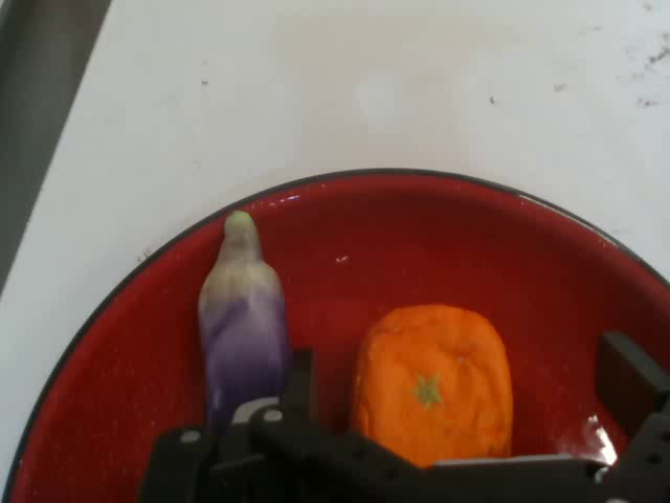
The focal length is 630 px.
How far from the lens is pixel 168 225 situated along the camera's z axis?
0.273 metres

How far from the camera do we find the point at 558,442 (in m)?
0.226

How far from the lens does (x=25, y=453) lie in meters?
0.208

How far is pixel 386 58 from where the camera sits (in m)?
0.296

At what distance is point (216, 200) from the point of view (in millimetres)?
276

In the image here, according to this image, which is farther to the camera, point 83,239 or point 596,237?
point 83,239

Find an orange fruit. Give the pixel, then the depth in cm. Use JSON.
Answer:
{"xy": [431, 380], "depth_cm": 19.0}

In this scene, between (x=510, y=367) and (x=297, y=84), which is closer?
(x=510, y=367)

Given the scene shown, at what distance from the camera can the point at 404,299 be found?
24.9 cm

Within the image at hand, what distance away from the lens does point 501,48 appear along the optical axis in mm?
293

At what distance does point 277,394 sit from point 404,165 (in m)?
0.119

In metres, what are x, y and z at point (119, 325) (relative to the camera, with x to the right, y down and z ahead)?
(-0.076, 0.026, 0.226)

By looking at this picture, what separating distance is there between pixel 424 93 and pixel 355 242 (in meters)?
0.086

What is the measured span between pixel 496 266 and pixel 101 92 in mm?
200

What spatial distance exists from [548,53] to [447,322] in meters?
0.158

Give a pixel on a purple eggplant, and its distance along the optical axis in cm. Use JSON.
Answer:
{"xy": [243, 320], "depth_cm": 21.3}

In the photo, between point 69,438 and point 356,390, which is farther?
point 69,438

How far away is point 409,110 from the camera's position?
0.935 feet

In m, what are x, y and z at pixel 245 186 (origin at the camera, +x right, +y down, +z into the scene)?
(-0.040, -0.028, 0.278)
